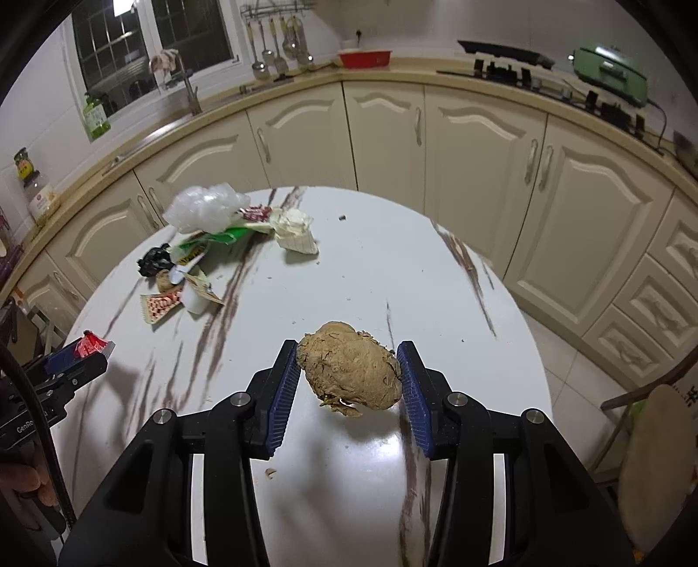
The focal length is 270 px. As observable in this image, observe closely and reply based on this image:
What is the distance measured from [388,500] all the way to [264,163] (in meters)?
1.014

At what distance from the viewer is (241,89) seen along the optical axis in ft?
3.357

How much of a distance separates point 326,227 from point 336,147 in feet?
3.117

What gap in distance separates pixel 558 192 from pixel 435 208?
19.88 inches

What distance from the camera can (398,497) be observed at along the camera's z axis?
111 mm

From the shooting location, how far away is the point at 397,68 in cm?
80.1

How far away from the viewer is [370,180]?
46.16 inches

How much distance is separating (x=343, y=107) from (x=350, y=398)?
1169 mm

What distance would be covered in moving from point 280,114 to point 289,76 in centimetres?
63.3

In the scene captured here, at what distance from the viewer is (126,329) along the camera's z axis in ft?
0.734

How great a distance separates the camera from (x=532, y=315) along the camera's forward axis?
0.879 meters

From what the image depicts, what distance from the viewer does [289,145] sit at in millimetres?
921

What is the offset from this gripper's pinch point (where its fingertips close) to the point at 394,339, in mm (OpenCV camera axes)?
(33, 4, 52)

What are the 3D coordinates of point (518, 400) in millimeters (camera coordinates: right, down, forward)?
(109, 76, 132)

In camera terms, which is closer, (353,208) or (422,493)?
(422,493)

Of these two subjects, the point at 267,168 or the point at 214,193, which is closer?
the point at 214,193

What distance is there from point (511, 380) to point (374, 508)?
11.5 cm

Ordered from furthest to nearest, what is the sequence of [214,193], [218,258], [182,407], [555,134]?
[555,134], [218,258], [214,193], [182,407]

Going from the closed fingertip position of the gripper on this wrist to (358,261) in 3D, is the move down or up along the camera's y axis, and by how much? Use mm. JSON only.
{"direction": "up", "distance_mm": 54}

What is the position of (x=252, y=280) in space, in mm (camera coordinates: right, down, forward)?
(-88, -1, 243)

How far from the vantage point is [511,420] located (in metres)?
0.069

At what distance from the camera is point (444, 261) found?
0.729 feet

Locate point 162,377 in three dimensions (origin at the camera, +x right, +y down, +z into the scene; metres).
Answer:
(-0.159, 0.083, 0.183)

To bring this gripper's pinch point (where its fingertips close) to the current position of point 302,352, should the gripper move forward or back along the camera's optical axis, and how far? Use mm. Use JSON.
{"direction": "back", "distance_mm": 22}

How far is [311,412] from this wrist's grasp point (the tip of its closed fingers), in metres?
0.058

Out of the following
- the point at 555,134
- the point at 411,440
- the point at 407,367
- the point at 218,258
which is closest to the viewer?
the point at 407,367

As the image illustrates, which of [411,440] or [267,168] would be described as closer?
[411,440]
